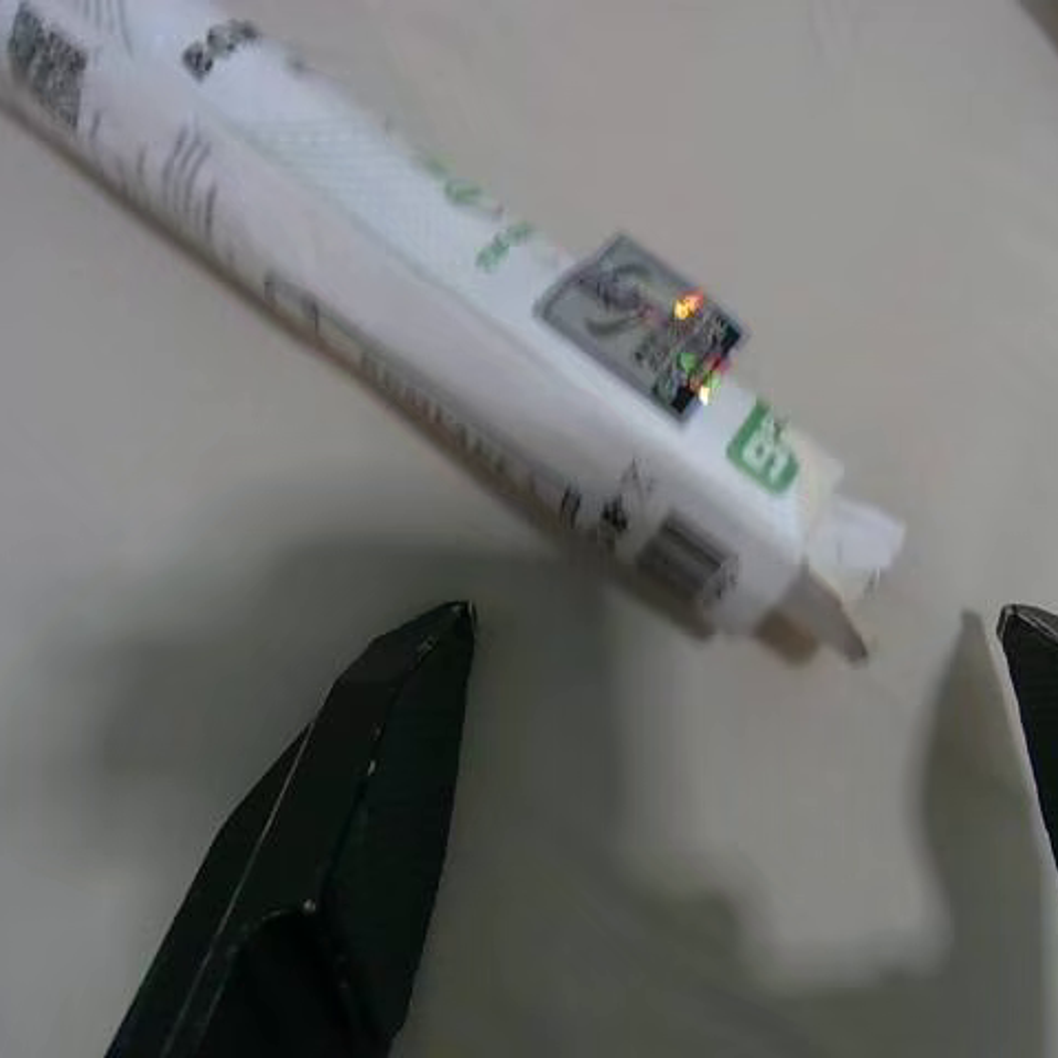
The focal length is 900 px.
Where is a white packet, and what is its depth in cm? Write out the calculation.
Position in the image: (571, 375)
Opposite edges: (373, 383), (501, 207)
Span in the image = √((501 - 373)² + (383 - 207)²) = 218 px
True span ≈ 2.5 cm
Distance = focal length · true span / span in the image = 900 · 2.5 / 218 = 10.3 cm
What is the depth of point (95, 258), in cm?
10.9
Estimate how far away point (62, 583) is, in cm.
9.6
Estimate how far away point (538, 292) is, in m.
0.10
